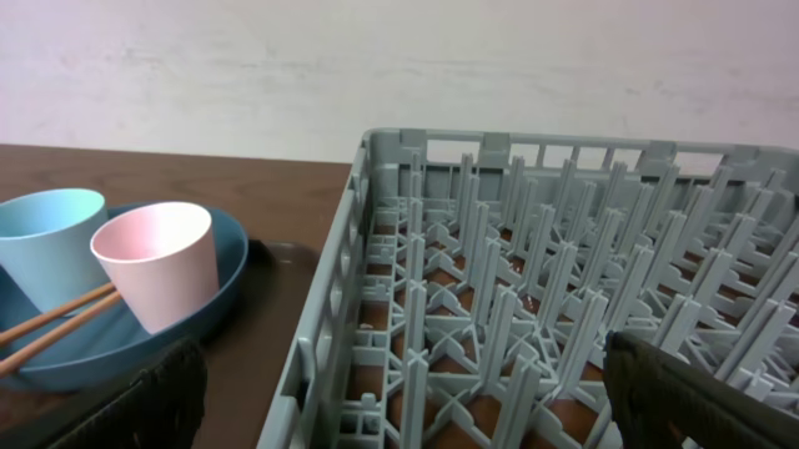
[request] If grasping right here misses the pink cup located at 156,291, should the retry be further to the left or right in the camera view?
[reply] left
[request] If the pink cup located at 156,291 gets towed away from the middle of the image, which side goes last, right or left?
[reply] right
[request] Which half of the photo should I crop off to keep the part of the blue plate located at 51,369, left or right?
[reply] right
